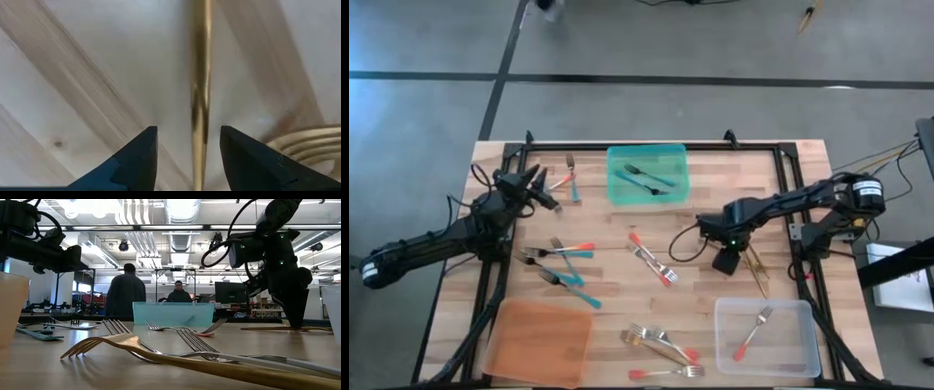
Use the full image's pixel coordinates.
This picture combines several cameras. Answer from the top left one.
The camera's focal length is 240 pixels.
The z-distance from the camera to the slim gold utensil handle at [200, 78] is 9.9 cm.
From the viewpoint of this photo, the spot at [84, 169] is 13.3 cm away.
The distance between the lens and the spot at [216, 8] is 8.7 cm.
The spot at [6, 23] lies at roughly 9.8 cm from the camera.
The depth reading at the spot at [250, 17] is 8.7 cm.
